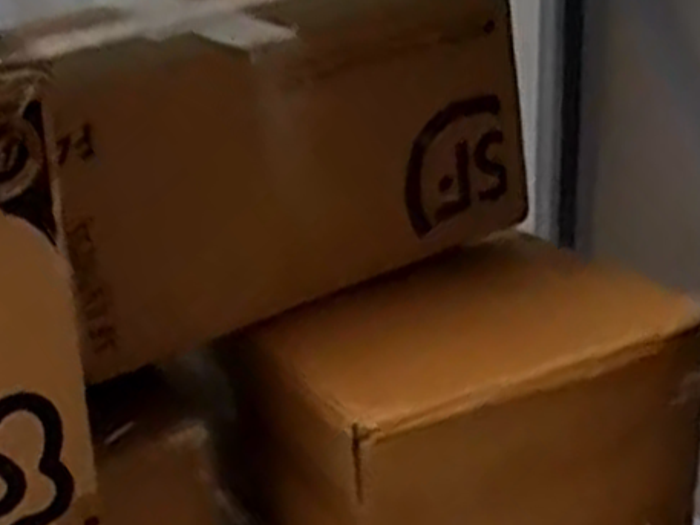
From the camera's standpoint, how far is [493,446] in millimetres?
837

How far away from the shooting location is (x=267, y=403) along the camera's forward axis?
3.185 feet

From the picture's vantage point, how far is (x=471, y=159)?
3.150 ft

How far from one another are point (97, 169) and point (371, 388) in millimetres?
289

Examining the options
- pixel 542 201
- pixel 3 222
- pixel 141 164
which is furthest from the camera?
pixel 542 201

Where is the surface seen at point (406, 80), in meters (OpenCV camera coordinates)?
(0.042, -0.137, 0.911)

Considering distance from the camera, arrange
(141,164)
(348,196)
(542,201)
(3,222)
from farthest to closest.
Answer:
(542,201)
(348,196)
(141,164)
(3,222)

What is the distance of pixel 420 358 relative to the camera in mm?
973

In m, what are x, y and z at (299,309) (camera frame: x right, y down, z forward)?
(-0.039, 0.037, 0.933)

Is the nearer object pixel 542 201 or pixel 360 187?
pixel 360 187

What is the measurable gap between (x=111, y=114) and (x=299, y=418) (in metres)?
0.292

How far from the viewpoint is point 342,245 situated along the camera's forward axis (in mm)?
927

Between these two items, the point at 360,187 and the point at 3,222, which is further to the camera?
the point at 360,187

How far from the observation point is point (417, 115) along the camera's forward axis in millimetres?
923

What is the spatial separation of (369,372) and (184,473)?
0.186 m

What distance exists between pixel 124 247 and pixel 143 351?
0.089 metres

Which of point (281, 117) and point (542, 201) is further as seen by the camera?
point (542, 201)

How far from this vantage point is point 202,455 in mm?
873

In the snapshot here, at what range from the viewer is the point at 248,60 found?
0.838 meters

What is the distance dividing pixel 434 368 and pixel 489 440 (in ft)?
0.487

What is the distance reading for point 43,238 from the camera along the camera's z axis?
2.151 feet

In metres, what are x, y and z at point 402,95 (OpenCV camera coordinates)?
(0.039, -0.125, 0.911)

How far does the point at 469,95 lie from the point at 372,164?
0.315 ft
